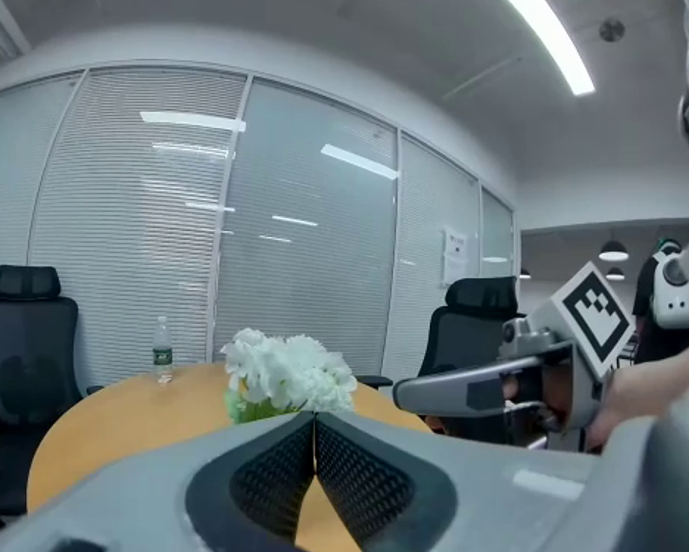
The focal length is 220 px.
Q: Say which is nearer to the lens: the spot at pixel (x=321, y=361) or the spot at pixel (x=376, y=181).
A: the spot at pixel (x=321, y=361)
Q: What's nearer the camera in this picture, the spot at pixel (x=377, y=309) or the spot at pixel (x=311, y=270)?
A: the spot at pixel (x=311, y=270)
Q: Depth-wise, which is further back, the spot at pixel (x=460, y=195) or the spot at pixel (x=371, y=331)?
A: the spot at pixel (x=460, y=195)
Q: Tell me if the spot at pixel (x=376, y=225) is beyond 6.1 ft from the camera. (yes/no)
A: no
